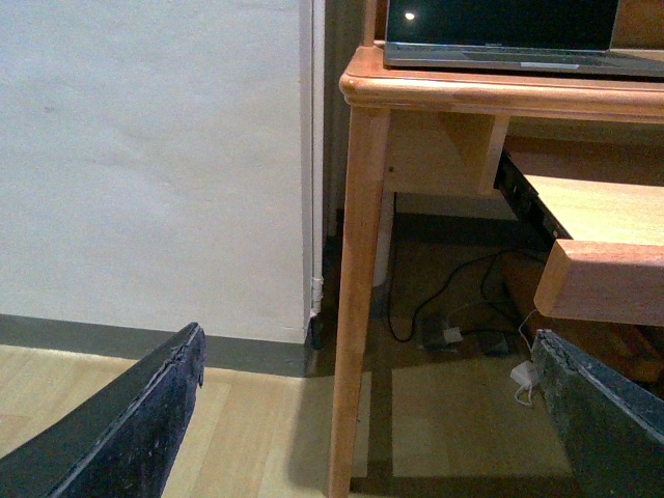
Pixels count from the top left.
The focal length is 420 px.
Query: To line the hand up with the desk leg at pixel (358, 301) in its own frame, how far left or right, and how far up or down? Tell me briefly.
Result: Move 2.5 cm right and 23.4 cm down.
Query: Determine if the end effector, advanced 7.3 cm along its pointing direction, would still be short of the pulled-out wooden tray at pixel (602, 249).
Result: Yes
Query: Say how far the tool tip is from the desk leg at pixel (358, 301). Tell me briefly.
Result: The desk leg at pixel (358, 301) is 40.8 cm away.
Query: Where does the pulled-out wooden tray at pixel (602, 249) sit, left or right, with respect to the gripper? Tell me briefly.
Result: Confirmed: right.
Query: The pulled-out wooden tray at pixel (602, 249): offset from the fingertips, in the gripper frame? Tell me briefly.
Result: Shift 14.7 cm right, 4.6 cm down and 12.8 cm forward.
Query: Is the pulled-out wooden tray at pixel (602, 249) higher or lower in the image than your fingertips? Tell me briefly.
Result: The pulled-out wooden tray at pixel (602, 249) is higher in the image.
